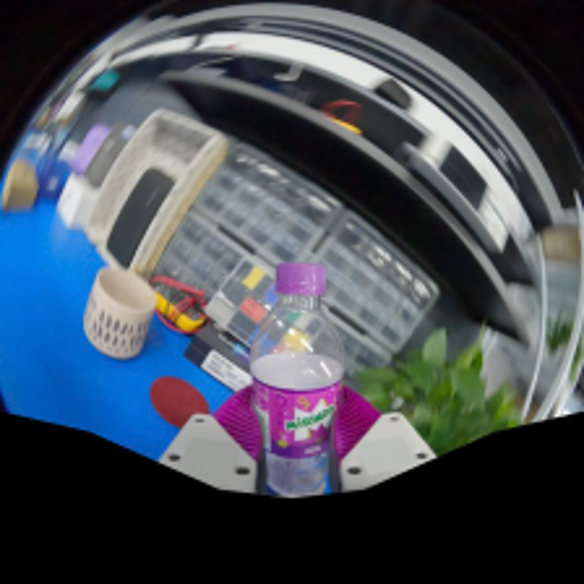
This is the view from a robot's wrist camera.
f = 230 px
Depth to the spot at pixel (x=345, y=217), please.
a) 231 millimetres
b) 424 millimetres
b
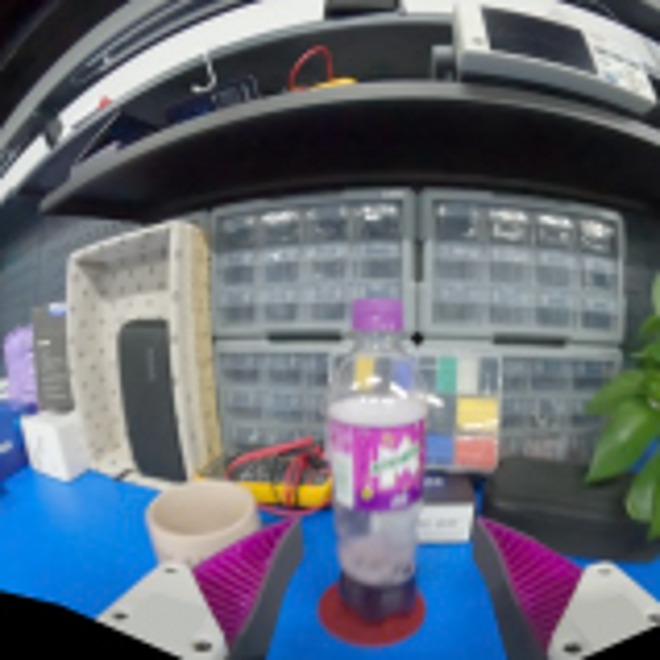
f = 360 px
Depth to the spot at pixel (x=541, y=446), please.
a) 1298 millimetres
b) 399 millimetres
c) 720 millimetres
b
